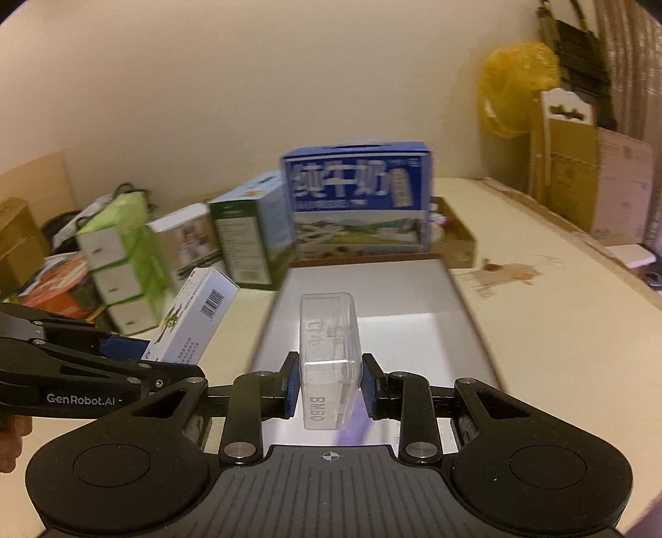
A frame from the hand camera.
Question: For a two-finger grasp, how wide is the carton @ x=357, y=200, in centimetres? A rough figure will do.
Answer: 22

